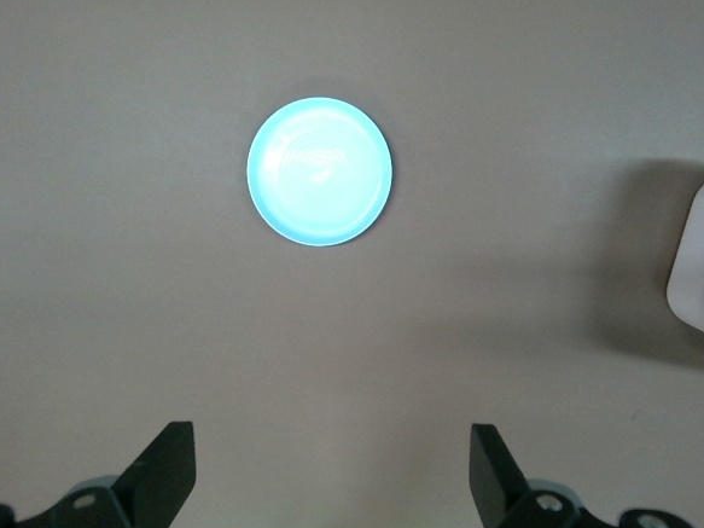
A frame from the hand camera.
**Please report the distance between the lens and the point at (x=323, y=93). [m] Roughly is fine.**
0.60 m

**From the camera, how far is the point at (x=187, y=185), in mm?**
629 mm

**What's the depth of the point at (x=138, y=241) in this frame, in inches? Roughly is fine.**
25 in

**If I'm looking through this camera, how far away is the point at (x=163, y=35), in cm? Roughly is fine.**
60 cm

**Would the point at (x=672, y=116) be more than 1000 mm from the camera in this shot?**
no

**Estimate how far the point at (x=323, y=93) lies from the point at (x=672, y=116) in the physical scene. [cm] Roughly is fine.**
43 cm

